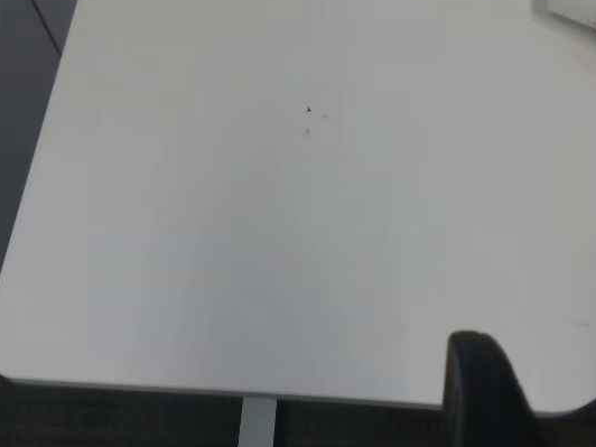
From where this photo was taken, how far away is the spot at pixel x=580, y=344? 0.472 metres
Length of the straight line joining the spot at pixel x=348, y=12 and the white leg seen at x=255, y=446? Not visible? Then just say 'null'. 0.862 metres
